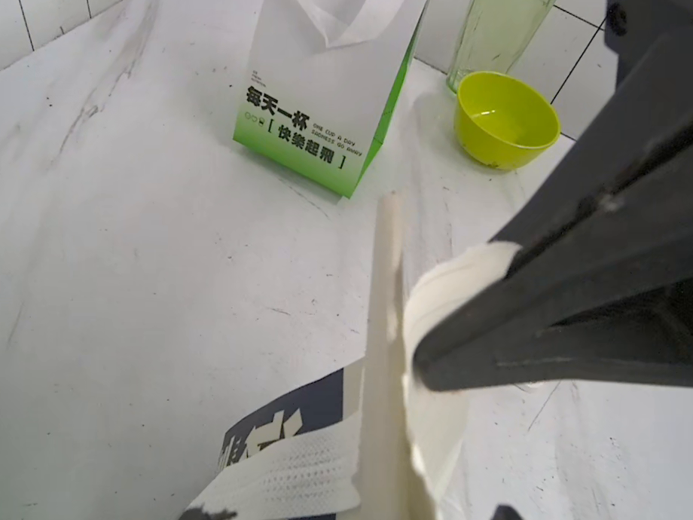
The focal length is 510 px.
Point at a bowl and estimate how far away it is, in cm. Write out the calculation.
Location: (512, 113)
Opposite edges: (467, 75), (533, 160)
Size in the image = sqrt((533 - 467)^2 + (160 - 75)^2) = 108 px
Physical size ≈ 11.8 cm
Depth = focal length * physical size / size in the image = 510 * 11.8 / 108 = 55.7 cm
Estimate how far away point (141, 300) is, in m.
0.360
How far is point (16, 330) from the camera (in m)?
0.328
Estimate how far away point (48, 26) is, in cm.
50.1
